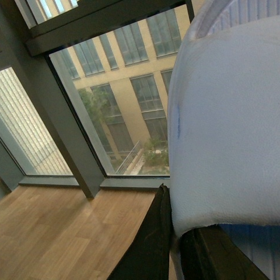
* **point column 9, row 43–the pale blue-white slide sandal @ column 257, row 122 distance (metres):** 1.010
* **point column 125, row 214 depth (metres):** 1.100
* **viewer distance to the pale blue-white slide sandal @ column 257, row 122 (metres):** 0.070
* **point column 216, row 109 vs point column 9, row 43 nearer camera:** point column 216, row 109
